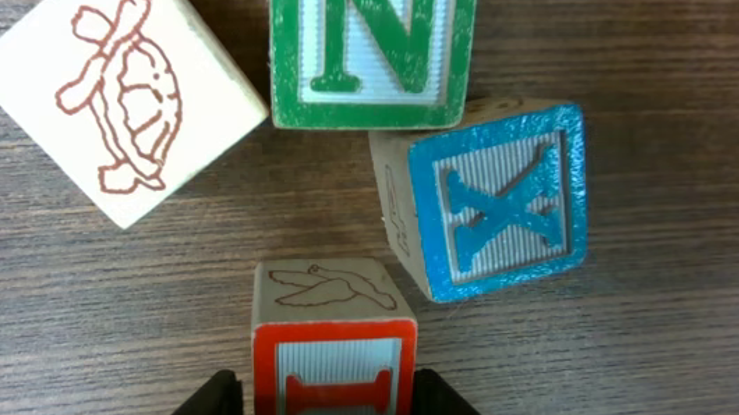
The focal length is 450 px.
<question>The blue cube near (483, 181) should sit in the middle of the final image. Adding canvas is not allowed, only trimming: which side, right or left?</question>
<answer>Left</answer>
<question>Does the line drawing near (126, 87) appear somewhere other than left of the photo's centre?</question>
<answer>No</answer>
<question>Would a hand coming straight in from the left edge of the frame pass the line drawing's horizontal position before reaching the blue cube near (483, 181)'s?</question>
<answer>Yes</answer>
